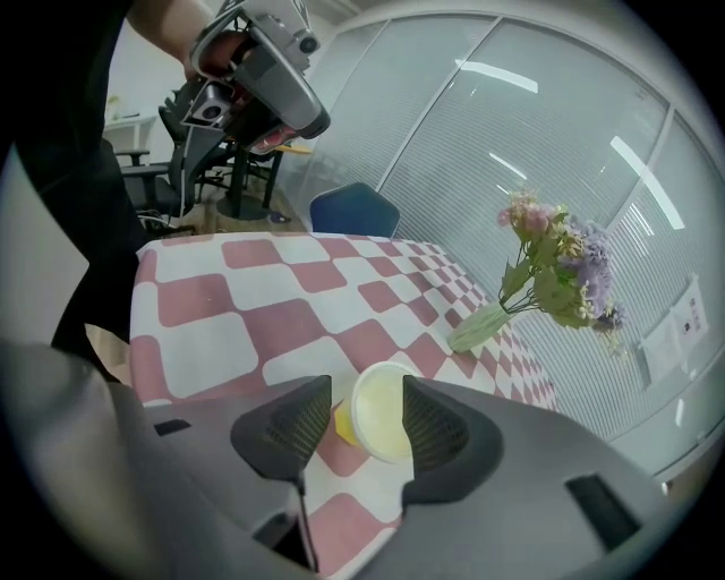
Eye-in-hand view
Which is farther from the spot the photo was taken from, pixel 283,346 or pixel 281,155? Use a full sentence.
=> Of pixel 283,346 and pixel 281,155, the more distant from the viewpoint is pixel 281,155.
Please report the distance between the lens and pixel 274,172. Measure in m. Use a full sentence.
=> The camera is separated from pixel 274,172 by 1.442 meters.
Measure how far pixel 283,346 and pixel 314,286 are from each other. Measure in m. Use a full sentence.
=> The vector from pixel 283,346 to pixel 314,286 has a length of 0.110 meters.
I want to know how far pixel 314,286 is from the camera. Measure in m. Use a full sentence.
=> In this image, the depth of pixel 314,286 is roughly 0.262 meters.
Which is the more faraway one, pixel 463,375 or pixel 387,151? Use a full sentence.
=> In terms of distance to the camera, between pixel 463,375 and pixel 387,151 the larger belongs to pixel 387,151.
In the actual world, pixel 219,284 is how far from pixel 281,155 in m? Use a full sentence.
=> The straight-line distance between pixel 219,284 and pixel 281,155 is 1.902 meters.
